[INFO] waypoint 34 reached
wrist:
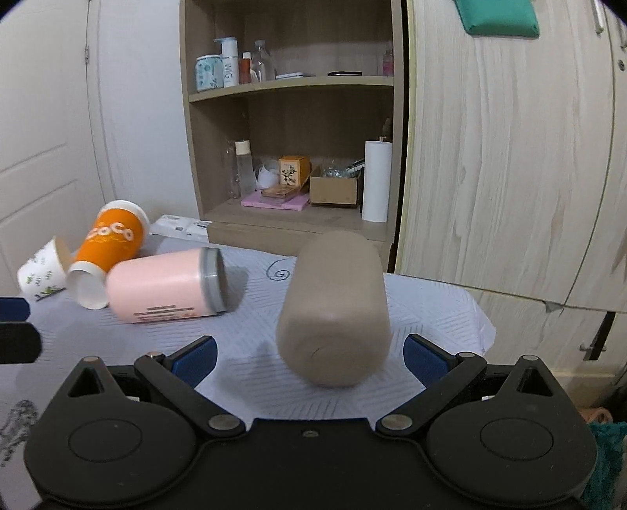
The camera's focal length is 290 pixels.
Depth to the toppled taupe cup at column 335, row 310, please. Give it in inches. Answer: 6.1
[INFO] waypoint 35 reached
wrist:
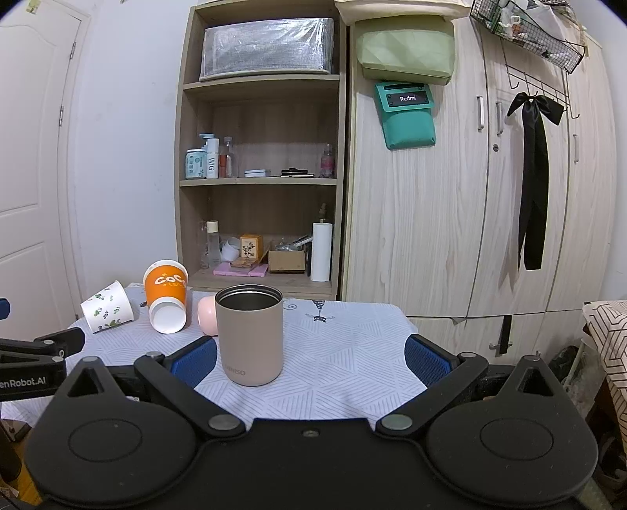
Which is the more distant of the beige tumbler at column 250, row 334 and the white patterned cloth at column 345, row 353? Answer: white patterned cloth
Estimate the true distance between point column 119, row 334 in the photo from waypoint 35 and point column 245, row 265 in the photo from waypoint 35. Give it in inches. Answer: 22.1
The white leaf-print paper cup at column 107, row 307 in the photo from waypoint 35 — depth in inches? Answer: 14.9
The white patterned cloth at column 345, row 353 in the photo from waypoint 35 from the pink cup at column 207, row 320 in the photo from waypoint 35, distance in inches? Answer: 7.9
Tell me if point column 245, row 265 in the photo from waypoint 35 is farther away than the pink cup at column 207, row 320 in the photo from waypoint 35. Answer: yes
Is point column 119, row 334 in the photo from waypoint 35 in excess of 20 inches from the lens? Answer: no
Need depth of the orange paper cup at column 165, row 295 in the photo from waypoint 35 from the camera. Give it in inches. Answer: 16.0
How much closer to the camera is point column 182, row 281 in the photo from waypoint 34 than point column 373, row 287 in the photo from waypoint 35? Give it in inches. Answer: 21.3
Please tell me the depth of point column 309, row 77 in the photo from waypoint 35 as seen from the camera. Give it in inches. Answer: 26.0
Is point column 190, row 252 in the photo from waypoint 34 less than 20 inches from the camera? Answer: yes
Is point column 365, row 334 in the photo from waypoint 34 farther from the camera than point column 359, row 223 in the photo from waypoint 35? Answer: no
